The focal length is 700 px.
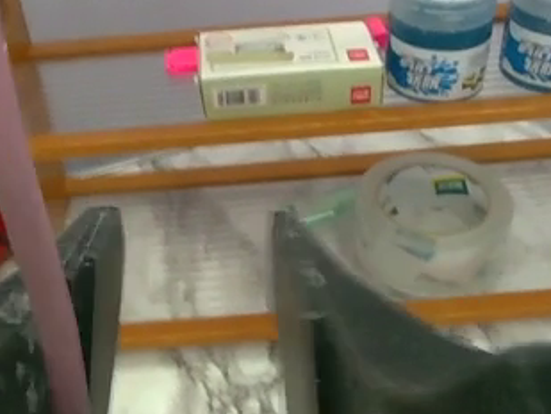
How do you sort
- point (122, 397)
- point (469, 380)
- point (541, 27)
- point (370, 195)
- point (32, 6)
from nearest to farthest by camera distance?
point (469, 380) < point (541, 27) < point (122, 397) < point (370, 195) < point (32, 6)

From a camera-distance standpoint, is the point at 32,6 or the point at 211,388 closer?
the point at 211,388

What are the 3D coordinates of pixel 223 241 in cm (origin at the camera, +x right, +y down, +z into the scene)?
(-4.3, 2.8, 57.5)

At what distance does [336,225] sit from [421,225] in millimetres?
71

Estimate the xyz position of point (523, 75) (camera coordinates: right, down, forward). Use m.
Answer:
(0.159, -0.085, 0.453)

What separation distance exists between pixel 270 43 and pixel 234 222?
193 millimetres

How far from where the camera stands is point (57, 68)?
0.524 meters

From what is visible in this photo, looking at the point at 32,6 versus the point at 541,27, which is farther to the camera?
the point at 32,6

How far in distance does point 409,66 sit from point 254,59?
3.82 inches

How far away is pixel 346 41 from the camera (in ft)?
1.446

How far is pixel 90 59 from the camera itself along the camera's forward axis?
0.516 m

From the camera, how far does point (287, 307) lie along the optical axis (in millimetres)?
107

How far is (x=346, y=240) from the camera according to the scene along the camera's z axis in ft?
1.852

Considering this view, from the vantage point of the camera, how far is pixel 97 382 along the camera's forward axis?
109mm

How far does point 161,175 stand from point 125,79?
0.113 m

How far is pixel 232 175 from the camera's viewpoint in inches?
24.13

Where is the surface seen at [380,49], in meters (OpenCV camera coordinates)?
(0.074, -0.112, 0.492)

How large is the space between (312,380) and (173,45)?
1.520 ft

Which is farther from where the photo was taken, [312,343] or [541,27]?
[541,27]

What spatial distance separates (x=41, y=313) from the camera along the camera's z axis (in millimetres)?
88

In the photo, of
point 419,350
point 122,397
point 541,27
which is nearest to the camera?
point 419,350

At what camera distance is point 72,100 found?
529 millimetres

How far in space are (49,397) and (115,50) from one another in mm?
464
